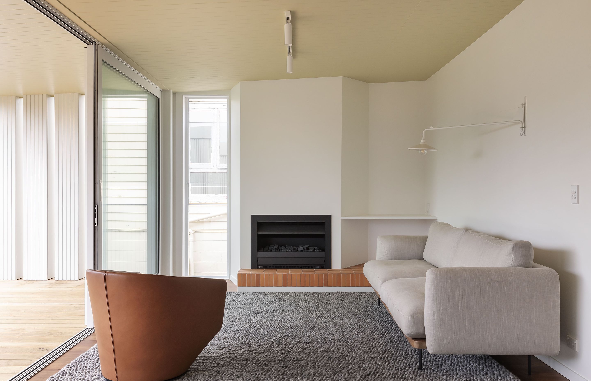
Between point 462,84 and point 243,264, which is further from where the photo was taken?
point 243,264

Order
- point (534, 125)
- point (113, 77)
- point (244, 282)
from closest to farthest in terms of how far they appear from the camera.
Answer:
1. point (534, 125)
2. point (113, 77)
3. point (244, 282)

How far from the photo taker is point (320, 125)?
14.7 ft

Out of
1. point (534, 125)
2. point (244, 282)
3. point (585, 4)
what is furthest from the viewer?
point (244, 282)

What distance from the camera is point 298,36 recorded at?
3234 mm

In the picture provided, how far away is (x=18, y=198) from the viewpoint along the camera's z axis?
509cm

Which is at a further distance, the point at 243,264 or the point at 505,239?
the point at 243,264

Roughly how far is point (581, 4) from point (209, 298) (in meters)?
2.83

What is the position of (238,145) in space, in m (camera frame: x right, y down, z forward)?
(-0.74, -0.58, 4.70)

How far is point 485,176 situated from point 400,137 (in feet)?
5.33

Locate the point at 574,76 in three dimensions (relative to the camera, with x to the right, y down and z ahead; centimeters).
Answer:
(170, -70, 220)

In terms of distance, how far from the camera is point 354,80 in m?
4.61

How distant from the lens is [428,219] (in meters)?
4.40

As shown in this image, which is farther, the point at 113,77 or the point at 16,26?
the point at 113,77

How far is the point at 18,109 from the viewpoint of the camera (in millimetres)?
5148

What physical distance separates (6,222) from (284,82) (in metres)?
4.37

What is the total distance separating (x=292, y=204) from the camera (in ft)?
14.9

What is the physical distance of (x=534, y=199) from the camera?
2.56m

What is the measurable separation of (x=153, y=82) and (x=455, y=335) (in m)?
4.31

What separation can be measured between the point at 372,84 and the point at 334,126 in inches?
33.8

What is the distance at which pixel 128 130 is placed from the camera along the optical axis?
3.86 meters

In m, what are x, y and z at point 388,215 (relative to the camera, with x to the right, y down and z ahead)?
(1.17, 0.32, 4.55)

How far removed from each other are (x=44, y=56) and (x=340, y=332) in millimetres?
3961
